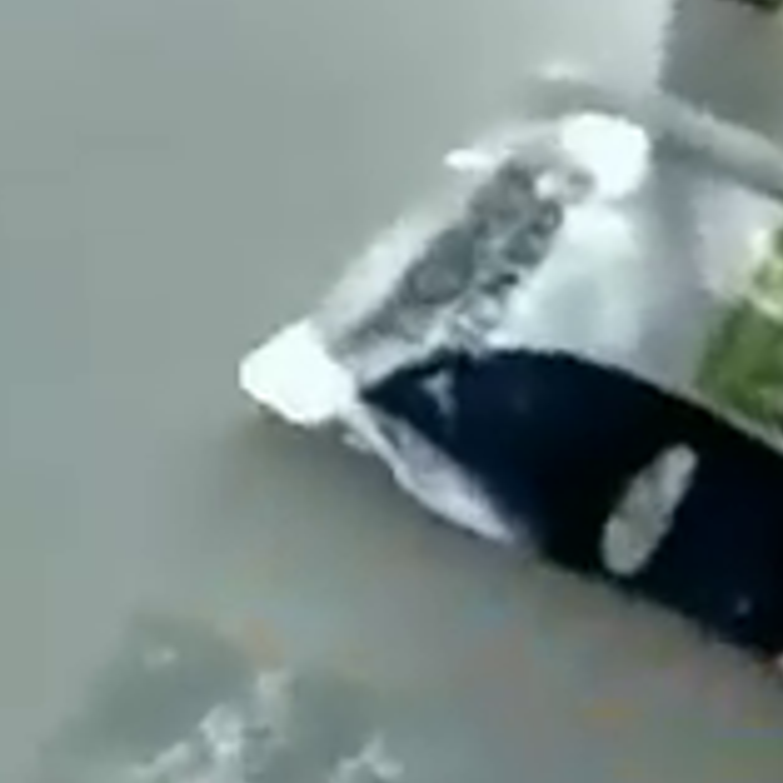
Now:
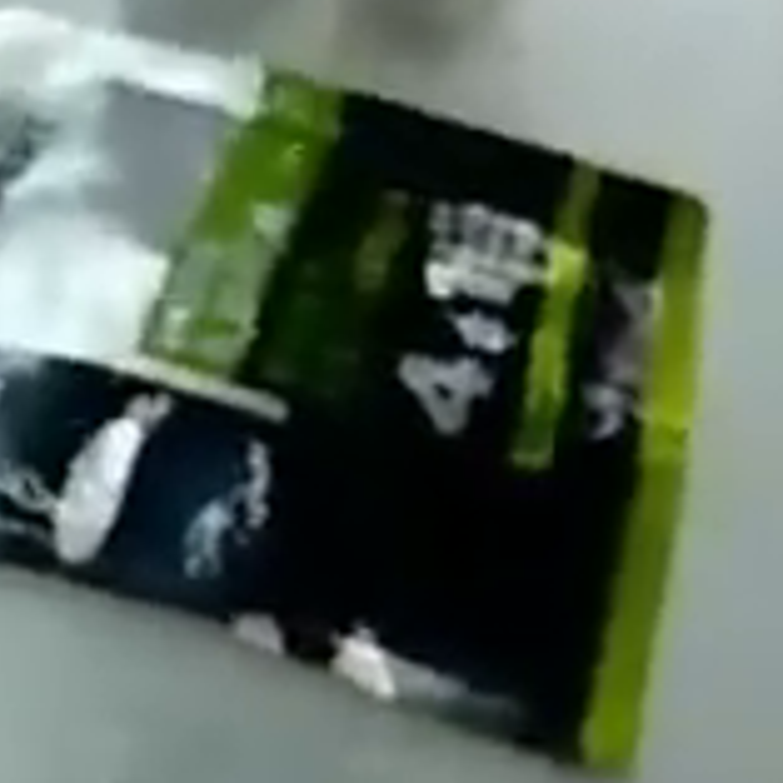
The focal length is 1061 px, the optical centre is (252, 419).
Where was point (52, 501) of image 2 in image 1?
[605, 510]
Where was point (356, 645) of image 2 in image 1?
out of view
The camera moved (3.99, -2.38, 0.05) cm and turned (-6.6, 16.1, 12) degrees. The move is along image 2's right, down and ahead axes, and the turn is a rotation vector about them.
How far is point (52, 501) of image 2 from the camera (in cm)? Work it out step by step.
In image 1: (605, 510)
Lens distortion: too large to triangulate
Depth by eye ≈ 16.2 cm
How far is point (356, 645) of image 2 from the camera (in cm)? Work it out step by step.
In image 1: out of view, so can't triangulate
Depth by eye ≈ 15.5 cm
